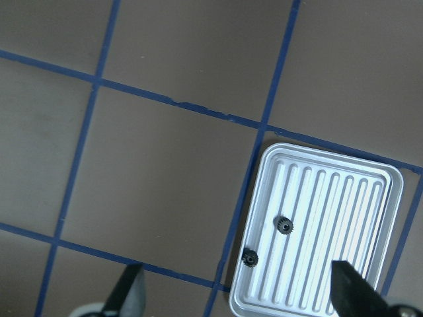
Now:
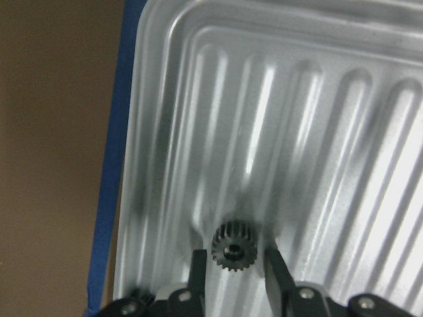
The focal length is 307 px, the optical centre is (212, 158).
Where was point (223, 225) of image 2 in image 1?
[274, 218]
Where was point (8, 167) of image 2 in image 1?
[189, 197]
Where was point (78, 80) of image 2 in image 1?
[224, 165]
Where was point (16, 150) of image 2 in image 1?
[194, 190]
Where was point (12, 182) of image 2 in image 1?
[188, 203]
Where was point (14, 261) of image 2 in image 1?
[181, 239]
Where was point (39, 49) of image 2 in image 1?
[211, 154]
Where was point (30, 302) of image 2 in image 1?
[183, 260]
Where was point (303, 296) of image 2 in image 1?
on the gripper
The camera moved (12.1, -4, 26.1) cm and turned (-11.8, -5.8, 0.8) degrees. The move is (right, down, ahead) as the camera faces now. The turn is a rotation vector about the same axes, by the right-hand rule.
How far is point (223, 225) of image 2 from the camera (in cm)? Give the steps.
In image 1: (274, 218)
Lens distortion: small
With the camera's turn undone = (274, 218) rotated by (11.8, 5.8, -0.8) degrees = (306, 154)
Parallax in x = 306 - 223 = 83 px
Pixels from centre = 306 - 212 = 94 px
Depth = (focal length * move right - pixels from centre * move ahead) / parallax = (307 * 12.1 - 94 * 26.1) / 83 = (3714.7 - 2453.4) / 83 = 1261.3 / 83 = 15.2 cm
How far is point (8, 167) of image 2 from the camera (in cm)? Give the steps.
In image 1: (189, 197)
Lens distortion: small
With the camera's turn undone = (189, 197) rotated by (11.8, 5.8, -0.8) degrees = (220, 134)
Parallax in x = 220 - 8 = 212 px
Pixels from centre = 220 - 212 = 8 px
Depth = (focal length * move right - pixels from centre * move ahead) / parallax = (307 * 12.1 - 8 * 26.1) / 212 = (3714.7 - 208.8) / 212 = 3505.9 / 212 = 16.5 cm
